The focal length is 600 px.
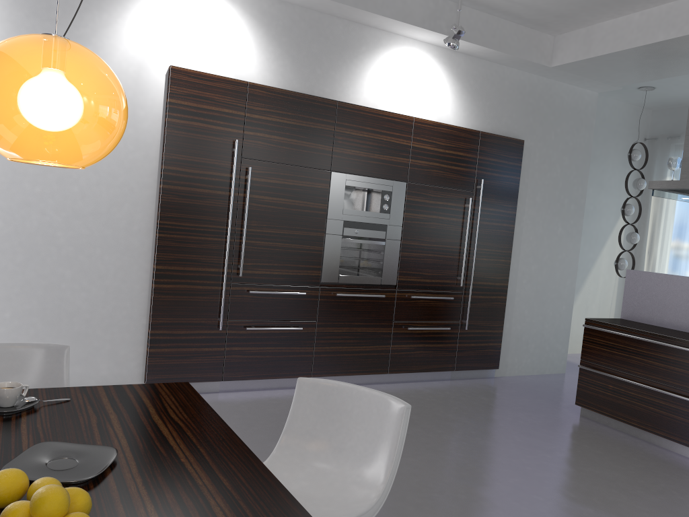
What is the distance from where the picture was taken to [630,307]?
530cm

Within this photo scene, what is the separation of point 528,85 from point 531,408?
10.7ft

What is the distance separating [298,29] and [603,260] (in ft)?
18.3

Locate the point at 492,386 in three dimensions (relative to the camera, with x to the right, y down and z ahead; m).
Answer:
(1.47, 1.27, 5.94)

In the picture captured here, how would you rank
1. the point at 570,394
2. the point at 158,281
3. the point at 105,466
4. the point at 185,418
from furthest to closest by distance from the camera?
the point at 570,394 > the point at 158,281 > the point at 185,418 > the point at 105,466

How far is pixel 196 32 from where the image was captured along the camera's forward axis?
4.52 m

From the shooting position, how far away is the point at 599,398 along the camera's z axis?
16.3ft

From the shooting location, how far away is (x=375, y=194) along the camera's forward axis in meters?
5.50

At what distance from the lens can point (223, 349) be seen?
480cm

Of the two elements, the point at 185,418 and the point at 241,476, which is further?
the point at 185,418

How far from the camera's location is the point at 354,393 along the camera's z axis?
2.40 metres

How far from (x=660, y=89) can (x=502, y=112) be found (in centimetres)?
276

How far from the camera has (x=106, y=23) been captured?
4.22 m

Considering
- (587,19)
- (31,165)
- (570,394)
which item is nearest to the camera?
(31,165)

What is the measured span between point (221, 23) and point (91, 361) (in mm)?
2735

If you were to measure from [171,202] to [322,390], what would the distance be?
2557 mm

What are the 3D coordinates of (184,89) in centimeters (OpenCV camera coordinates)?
(-119, -127, 446)

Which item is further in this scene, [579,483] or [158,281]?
[158,281]

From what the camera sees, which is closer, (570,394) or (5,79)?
(5,79)

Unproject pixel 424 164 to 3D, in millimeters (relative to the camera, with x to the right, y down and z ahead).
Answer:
(751, -877, 5577)

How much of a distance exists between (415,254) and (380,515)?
2.96 m

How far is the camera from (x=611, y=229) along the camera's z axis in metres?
8.34

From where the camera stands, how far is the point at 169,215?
14.7ft
